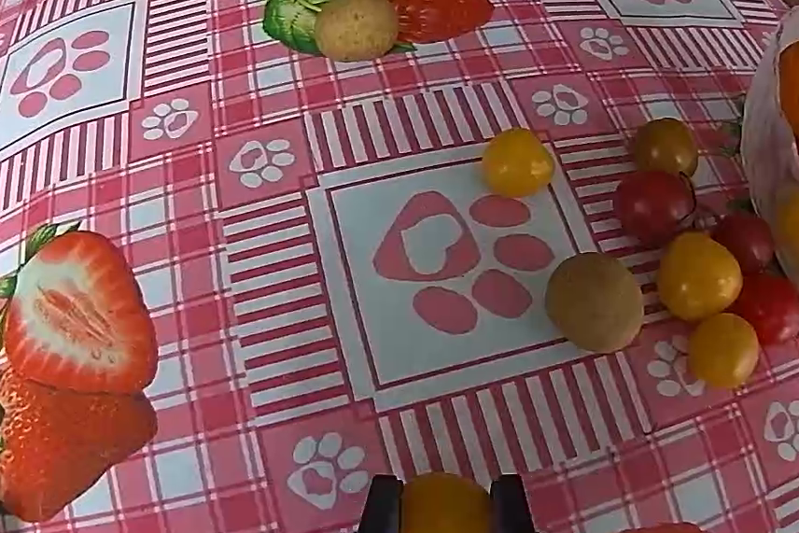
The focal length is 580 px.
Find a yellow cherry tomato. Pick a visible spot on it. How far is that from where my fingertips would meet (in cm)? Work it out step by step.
Where the fingertips would meet: at (447, 494), depth ≈ 13.1 cm
Yellow cherry tomato: at (517, 163), depth ≈ 15.1 cm
Ahead = object depth − fingertip depth = 15.1 − 13.1 = 2.0 cm
Right of the fingertips ≈ 1.9 cm
Down from the fingertips ≈ -8.4 cm
Total distance = √(ahead² + right² + down²) = √(2.0² + 1.9² + (-8.4)²) = 8.8 cm
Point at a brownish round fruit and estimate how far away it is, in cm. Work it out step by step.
Location: (595, 302)
Edges: (594, 253), (594, 351)
Size in pixels = 351 − 253 = 98 px
Physical size ≈ 2.4 cm
Distance = focal length × physical size ÷ size in pixels = 580 × 2.4 ÷ 98 = 14.2 cm
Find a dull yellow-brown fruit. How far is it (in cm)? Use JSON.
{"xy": [357, 24], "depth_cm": 15.8}
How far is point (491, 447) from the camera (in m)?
0.141
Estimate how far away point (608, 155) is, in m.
0.174
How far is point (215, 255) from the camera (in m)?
0.151
